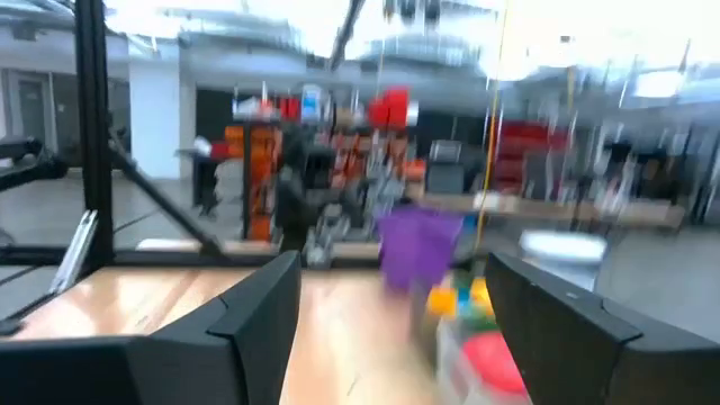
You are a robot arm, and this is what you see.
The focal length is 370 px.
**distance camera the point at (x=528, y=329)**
0.084 metres

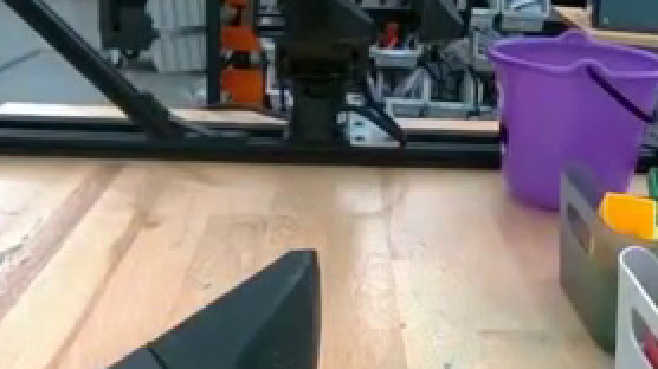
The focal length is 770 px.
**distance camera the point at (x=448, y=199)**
0.679 metres

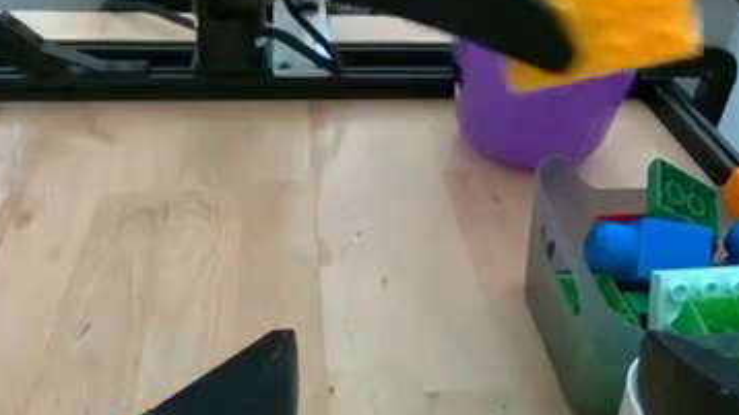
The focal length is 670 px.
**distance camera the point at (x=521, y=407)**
0.319 metres

